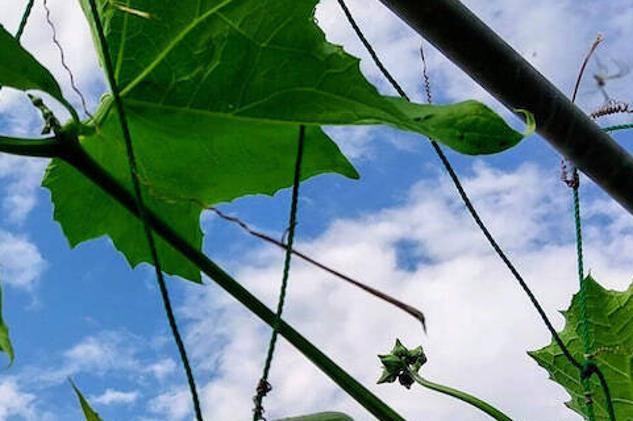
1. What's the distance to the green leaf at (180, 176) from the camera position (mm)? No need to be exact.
570 mm
